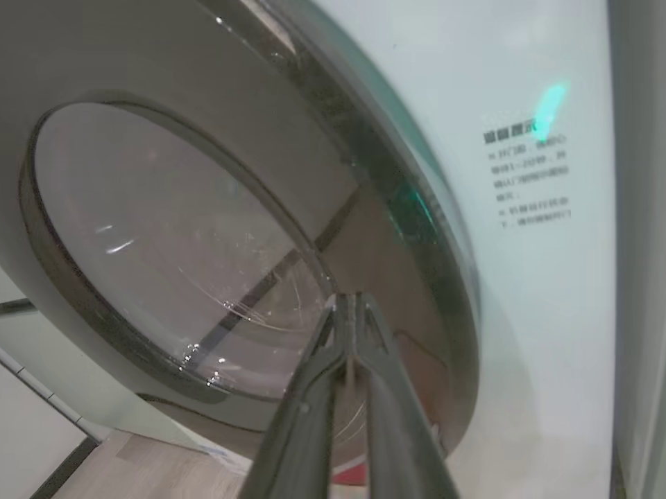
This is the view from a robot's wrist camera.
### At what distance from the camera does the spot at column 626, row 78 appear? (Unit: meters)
0.129 m

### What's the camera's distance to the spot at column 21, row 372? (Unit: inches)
36.5 in

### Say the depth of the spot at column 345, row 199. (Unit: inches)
6.8 in

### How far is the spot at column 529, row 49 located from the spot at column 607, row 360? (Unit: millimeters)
179 mm

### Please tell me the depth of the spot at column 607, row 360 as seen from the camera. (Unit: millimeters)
188 mm

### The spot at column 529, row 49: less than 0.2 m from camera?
yes

